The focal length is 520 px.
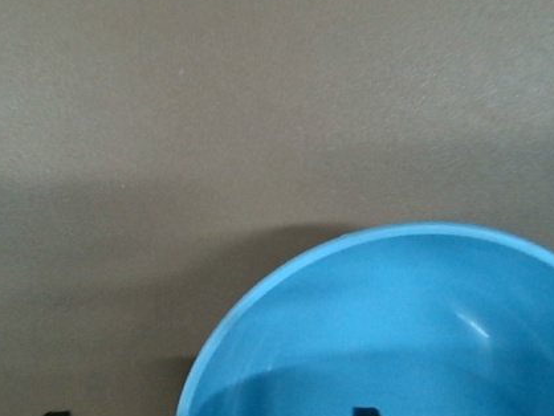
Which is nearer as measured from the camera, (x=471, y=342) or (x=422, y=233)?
(x=422, y=233)

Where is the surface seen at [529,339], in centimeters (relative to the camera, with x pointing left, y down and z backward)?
(-8.0, 4.2, -16.5)

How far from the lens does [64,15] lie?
0.555 feet

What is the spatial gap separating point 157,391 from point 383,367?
0.269 feet

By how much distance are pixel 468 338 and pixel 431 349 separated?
13 mm

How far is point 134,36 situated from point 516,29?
127mm

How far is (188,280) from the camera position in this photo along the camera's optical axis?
0.180 meters

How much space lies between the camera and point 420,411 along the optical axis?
17.8cm

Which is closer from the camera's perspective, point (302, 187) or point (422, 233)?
point (422, 233)

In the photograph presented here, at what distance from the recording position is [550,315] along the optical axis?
0.156m

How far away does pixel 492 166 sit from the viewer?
7.12 inches

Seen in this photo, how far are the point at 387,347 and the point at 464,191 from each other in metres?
0.060

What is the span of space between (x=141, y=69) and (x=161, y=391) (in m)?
0.115

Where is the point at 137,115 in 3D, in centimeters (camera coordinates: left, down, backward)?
(4.8, -3.1, -17.4)

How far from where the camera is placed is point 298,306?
0.553 ft

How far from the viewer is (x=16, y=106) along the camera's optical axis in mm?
171

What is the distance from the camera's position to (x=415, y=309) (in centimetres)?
17.3

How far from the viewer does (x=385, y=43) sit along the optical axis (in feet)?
0.574

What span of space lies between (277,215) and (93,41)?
85mm

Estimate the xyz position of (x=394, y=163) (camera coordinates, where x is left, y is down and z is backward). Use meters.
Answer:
(-0.040, -0.015, -0.179)
